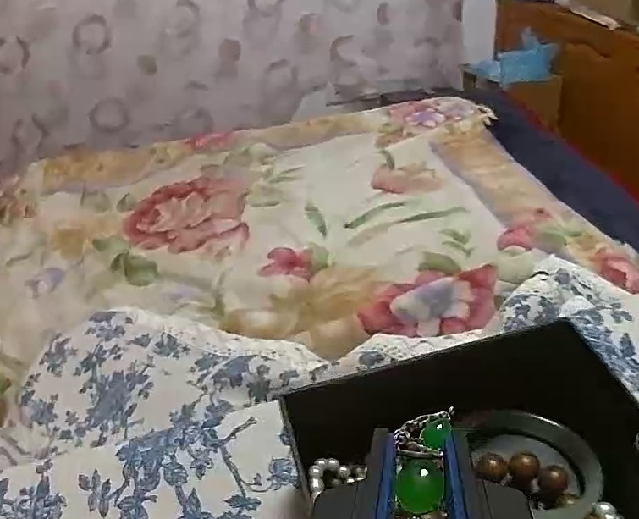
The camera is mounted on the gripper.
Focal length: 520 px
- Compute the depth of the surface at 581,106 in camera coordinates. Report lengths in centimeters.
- Around 161.8 cm.
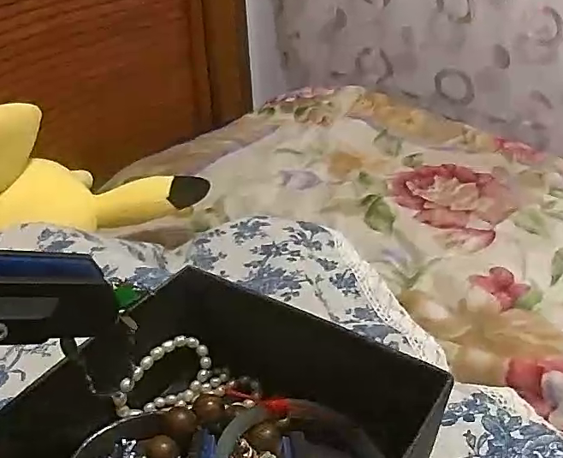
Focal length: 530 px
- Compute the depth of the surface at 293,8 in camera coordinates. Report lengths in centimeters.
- Around 210.0 cm.
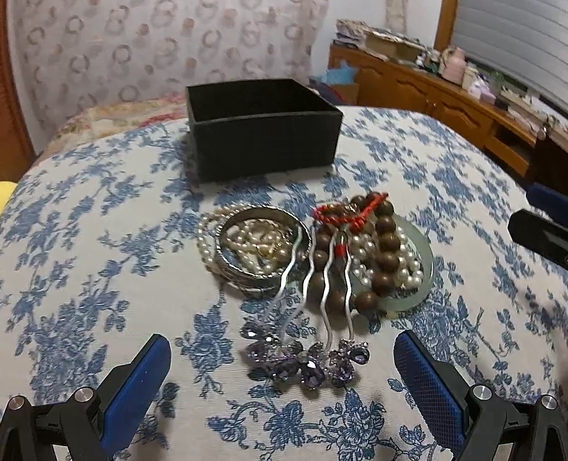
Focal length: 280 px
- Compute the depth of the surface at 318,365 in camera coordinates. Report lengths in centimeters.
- Around 11.6 cm.
